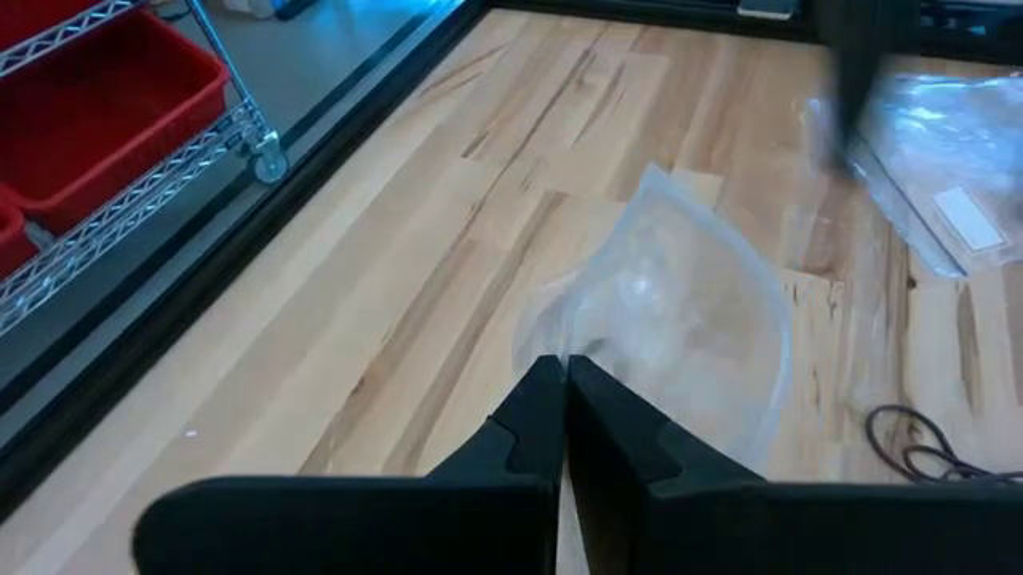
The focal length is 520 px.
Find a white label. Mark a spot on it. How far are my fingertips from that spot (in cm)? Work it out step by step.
Where the fingertips would meet: at (564, 382), depth ≈ 11.0 cm
White label: at (975, 229), depth ≈ 35.0 cm
Ahead = object depth - fingertip depth = 35.0 - 11.0 = 24.0 cm
Right of the fingertips ≈ 30.4 cm
Down from the fingertips ≈ -6.2 cm
Straight-line distance = √(ahead² + right² + down²) = √(24.0² + 30.4² + (-6.2)²) = 39.2 cm
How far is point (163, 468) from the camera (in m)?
0.302
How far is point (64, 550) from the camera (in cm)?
27.8
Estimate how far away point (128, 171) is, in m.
1.266
